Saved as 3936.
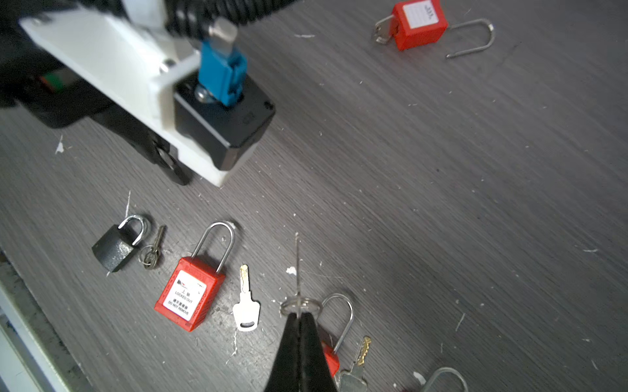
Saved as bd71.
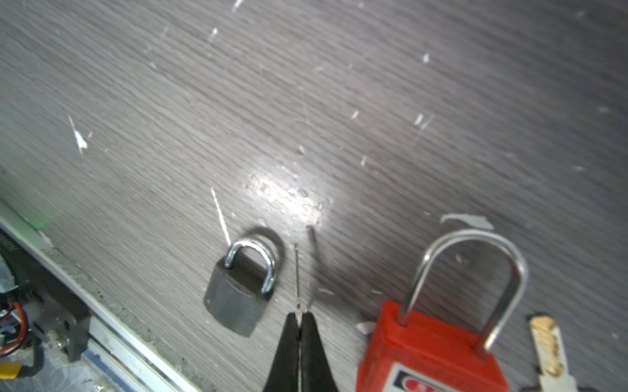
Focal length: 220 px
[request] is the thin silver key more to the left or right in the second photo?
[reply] right
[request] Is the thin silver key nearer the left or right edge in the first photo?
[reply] left
